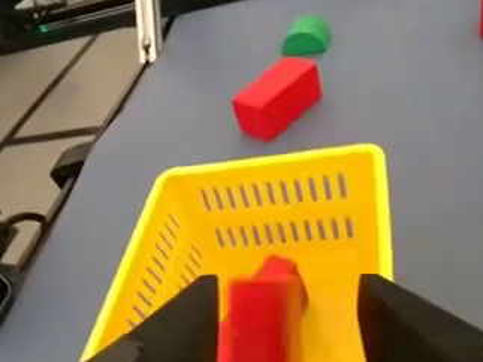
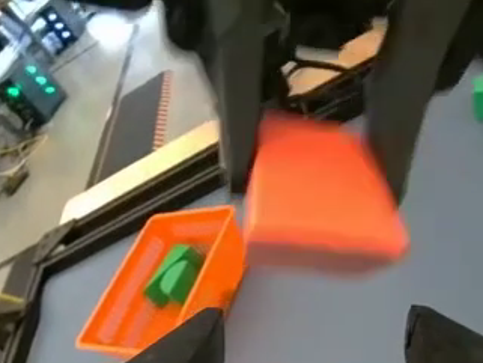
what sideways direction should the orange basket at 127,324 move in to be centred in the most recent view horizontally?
right
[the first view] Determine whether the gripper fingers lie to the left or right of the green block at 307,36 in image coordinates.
left
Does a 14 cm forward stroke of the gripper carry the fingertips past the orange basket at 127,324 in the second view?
No.
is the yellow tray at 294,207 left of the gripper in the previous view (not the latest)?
No.
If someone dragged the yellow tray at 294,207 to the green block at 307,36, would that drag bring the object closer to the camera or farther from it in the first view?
farther
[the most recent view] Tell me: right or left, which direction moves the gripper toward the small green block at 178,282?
left
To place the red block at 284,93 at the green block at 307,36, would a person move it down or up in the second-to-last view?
up
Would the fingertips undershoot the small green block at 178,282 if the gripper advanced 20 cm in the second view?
Yes.
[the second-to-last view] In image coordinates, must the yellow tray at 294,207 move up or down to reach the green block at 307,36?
up
